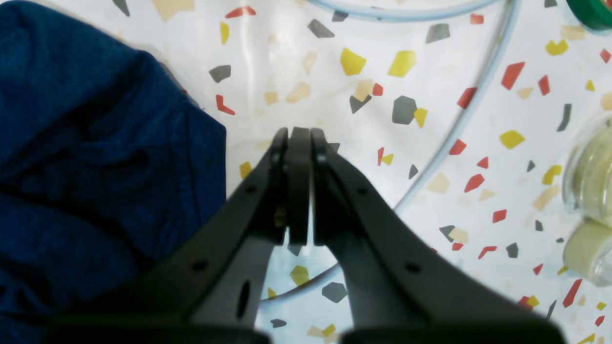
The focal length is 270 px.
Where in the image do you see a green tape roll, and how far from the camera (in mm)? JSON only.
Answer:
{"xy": [596, 10], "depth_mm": 129}

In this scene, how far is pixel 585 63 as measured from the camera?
0.139 meters

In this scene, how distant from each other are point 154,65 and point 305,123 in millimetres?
72

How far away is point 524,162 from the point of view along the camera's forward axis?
0.149 m

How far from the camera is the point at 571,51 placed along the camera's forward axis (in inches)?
5.39

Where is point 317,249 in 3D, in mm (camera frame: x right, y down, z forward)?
(6, 44, 152)

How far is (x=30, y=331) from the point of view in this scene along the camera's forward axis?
0.450 ft

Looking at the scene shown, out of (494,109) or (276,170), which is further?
(494,109)

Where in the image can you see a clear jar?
[596,190]

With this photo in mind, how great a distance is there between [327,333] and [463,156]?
13.1 centimetres

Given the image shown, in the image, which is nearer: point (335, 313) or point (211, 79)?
point (211, 79)

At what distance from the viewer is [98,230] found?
0.434 ft

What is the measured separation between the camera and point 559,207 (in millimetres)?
157

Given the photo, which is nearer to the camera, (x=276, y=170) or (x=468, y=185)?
(x=276, y=170)

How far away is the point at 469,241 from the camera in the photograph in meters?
0.158

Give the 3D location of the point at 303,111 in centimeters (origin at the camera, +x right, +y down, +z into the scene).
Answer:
(-0.1, -3.0, 13.4)

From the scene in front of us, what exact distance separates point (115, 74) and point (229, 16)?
56 millimetres

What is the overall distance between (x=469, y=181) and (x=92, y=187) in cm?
19.7

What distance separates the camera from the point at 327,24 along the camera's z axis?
0.126 metres

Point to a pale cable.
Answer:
(462, 123)
